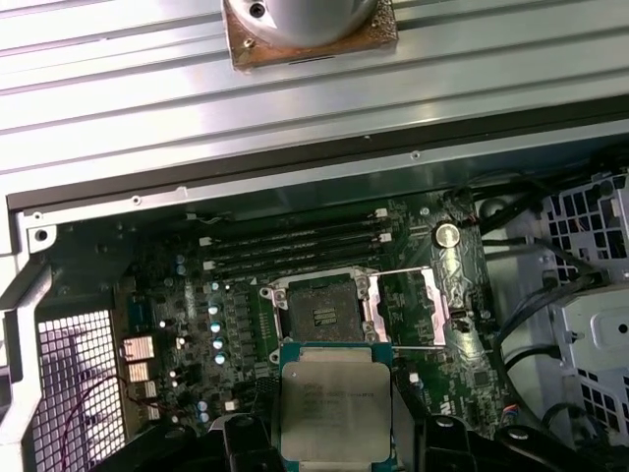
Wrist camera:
Of the cpu at (334, 414) and the spot at pixel (297, 278), the more remote from the camera is the spot at pixel (297, 278).
For the spot at pixel (283, 370) versus the spot at pixel (214, 168), closer to the camera is the spot at pixel (283, 370).
The segment joining the spot at pixel (283, 370) and the cpu at (334, 414) has a length of 26 millimetres.
